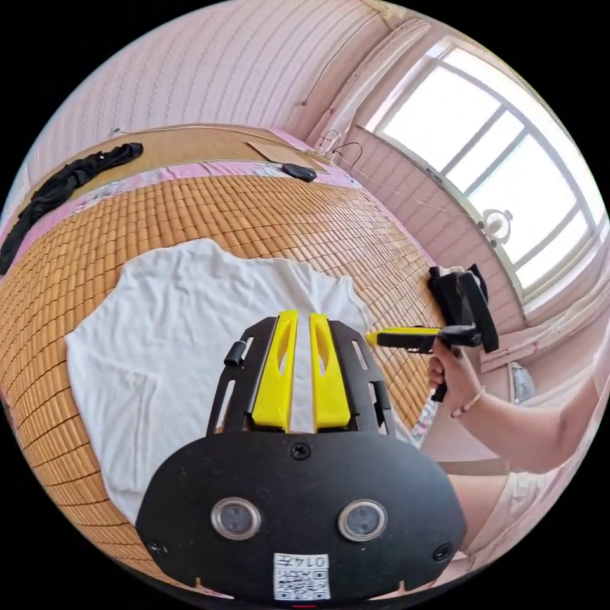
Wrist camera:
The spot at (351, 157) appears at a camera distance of 52.6 inches.
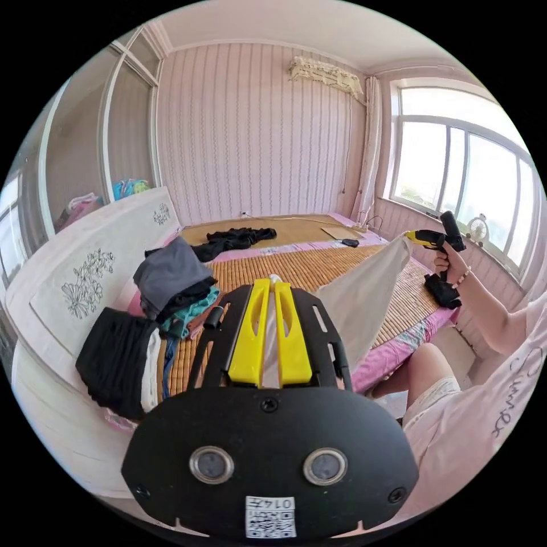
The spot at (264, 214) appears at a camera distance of 83.8 inches.
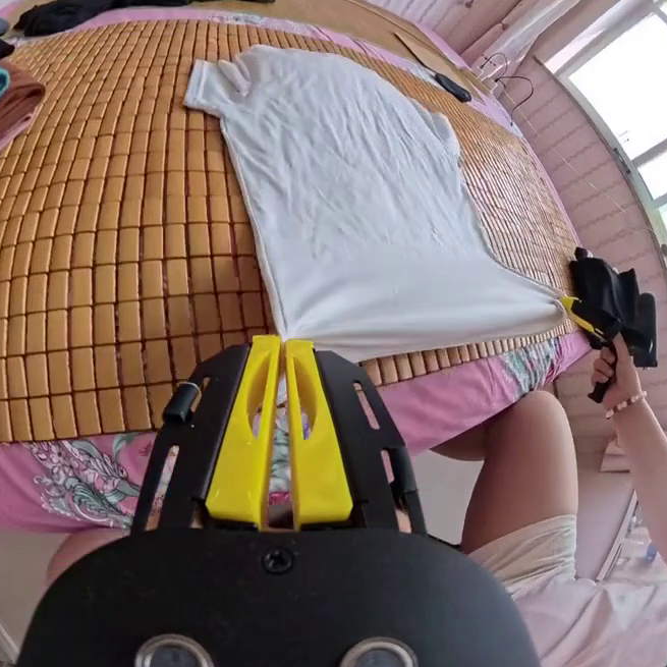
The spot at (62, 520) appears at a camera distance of 6.3 inches.
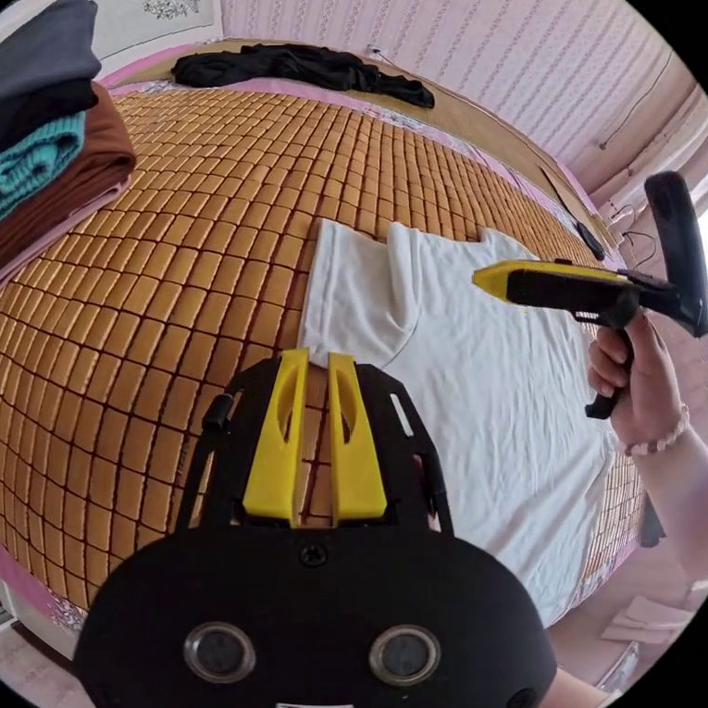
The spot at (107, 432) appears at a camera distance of 5.5 inches.
